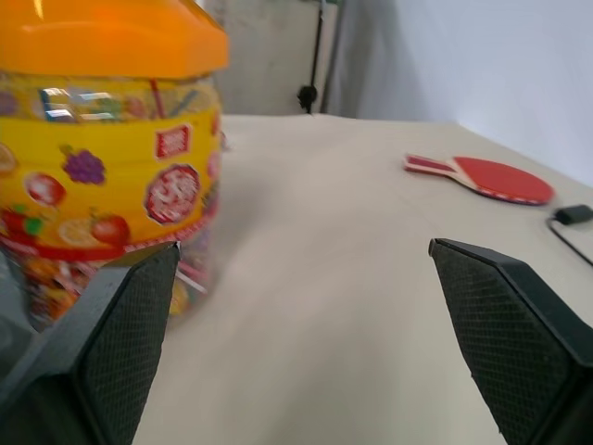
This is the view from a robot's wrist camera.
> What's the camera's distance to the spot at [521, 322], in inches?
2.6 in
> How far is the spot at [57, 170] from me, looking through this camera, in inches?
6.4 in
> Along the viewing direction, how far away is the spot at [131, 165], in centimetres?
17.2 cm
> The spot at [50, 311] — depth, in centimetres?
22.0 cm
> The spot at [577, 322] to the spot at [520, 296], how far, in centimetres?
0.9 cm
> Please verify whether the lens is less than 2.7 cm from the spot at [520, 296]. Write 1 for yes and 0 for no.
0
